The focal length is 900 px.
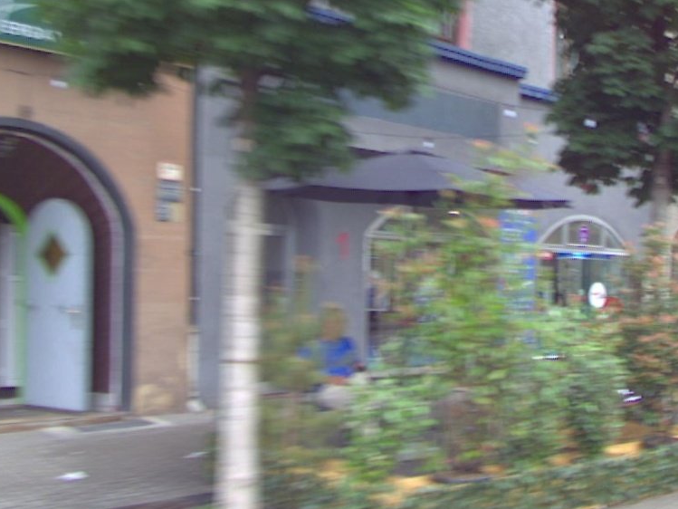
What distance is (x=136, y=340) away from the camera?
9247 mm

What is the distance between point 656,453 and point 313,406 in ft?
8.29

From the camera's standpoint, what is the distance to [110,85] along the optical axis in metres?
5.53

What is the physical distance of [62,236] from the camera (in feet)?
29.9

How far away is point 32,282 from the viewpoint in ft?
31.0

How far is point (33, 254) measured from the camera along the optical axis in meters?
9.45

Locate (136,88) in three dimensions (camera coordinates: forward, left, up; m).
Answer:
(5.48, 1.20, 0.95)

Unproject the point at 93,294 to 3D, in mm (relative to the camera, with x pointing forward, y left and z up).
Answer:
(9440, 2545, -410)

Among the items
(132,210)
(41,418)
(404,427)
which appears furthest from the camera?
(132,210)

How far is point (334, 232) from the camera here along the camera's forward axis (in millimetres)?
10870

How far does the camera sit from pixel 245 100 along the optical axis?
5.37m

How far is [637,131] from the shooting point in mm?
8339

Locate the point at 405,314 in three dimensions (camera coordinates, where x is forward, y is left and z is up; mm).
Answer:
(5568, -419, -365)

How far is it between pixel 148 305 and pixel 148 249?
22.3 inches

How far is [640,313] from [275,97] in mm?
3229

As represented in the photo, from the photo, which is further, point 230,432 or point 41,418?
point 41,418

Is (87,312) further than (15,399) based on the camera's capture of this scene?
No

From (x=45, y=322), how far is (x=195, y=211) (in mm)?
1894

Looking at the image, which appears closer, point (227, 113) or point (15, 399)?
point (227, 113)

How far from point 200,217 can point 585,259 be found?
881cm

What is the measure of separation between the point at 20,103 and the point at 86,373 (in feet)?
8.84

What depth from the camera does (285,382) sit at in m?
6.07

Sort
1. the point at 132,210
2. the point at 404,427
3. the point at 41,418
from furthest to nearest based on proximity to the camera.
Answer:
the point at 132,210 → the point at 41,418 → the point at 404,427
